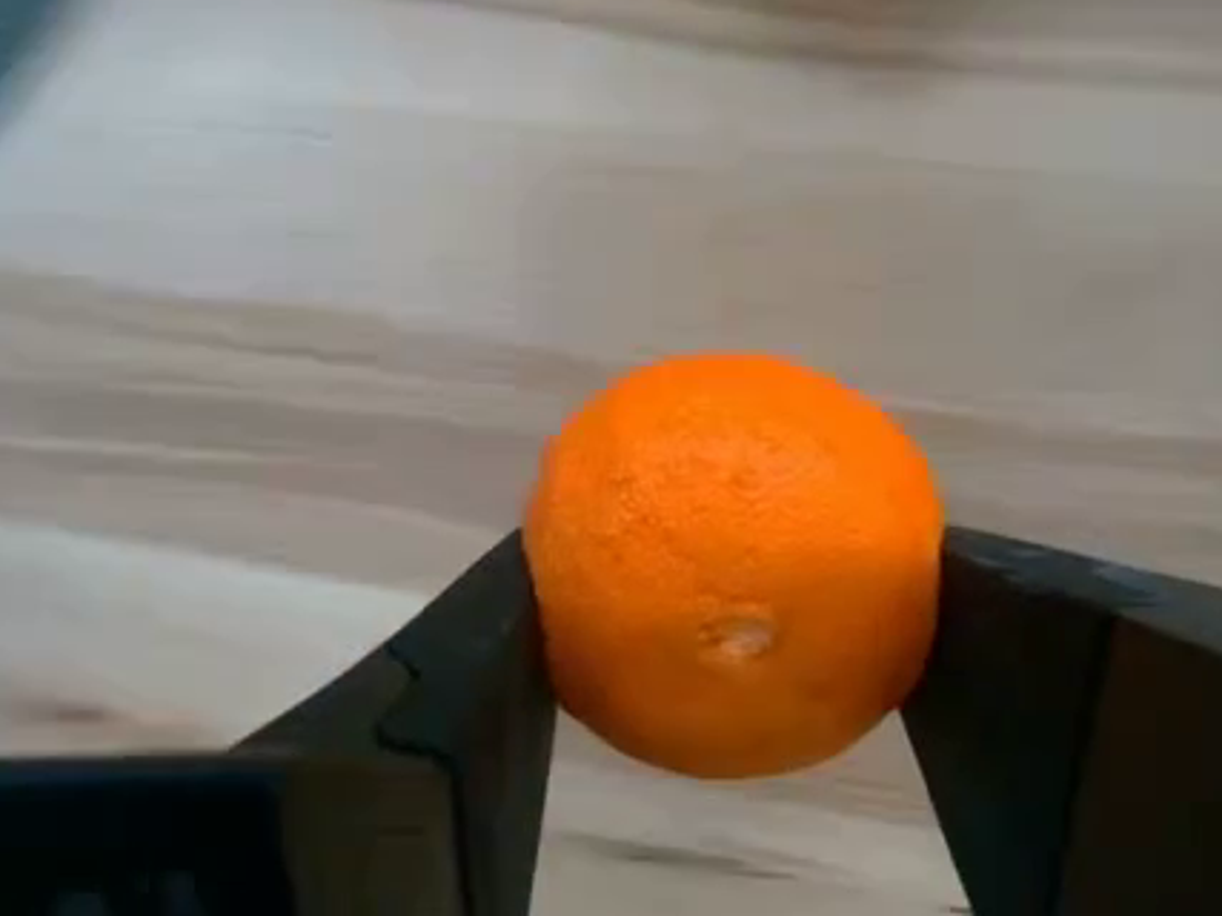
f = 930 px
Confirm or deny: the small orange fruit at (736, 513) is wider than 2 cm. Write 1 for yes and 0 for no.
1

What is the depth value of the small orange fruit at (736, 513)?
8.3 cm

